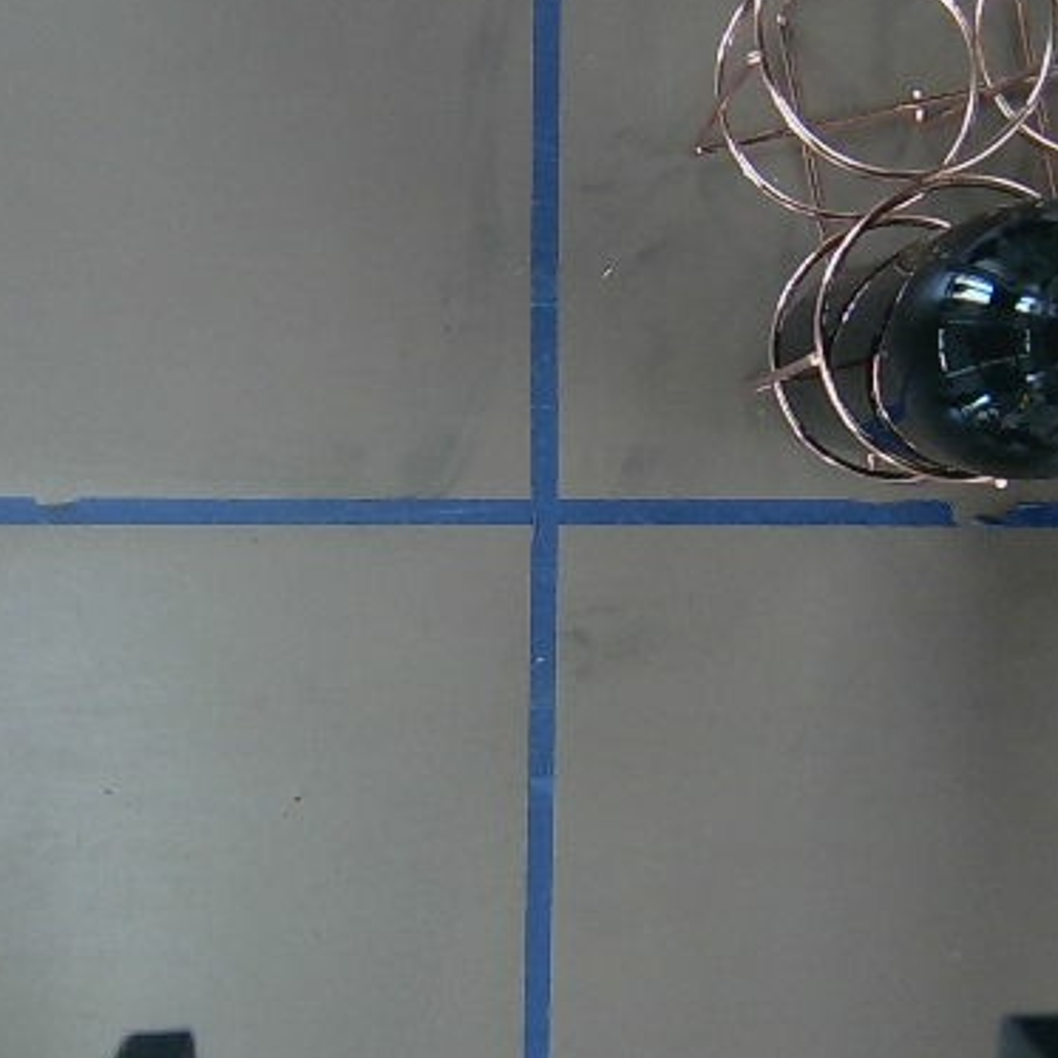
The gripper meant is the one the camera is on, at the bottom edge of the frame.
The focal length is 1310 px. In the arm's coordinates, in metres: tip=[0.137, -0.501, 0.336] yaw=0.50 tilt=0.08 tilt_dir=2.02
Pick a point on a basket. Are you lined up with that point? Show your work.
Basket: pixel (940, 60)
Going straight down, the gripper lands at: (523, 708)
Gap right in the picture ≈ 0.157 m
Gap up in the picture ≈ 0.237 m
Picture right, in the arm's axes = (cos(yaw), sin(yaw)) = (cos(0.50), sin(0.50)) = (0.878, 0.479)
Picture up, in the arm's axes = (-sin(yaw), cos(yaw)) = (-0.479, 0.878)
Move = gap right × picture right + gap up × picture up = 0.157 × (0.878, 0.479) + 0.237 × (-0.479, 0.878) = (0.024, 0.283) m
Goal = tip + move = (0.137, -0.501) + (0.024, 0.283) = (0.161, -0.218) m
Distance to move = √(0.024² + 0.283²) = 0.284 m
Lined up (within 0.02 m)? 0.284 ≥ 0.02, so no
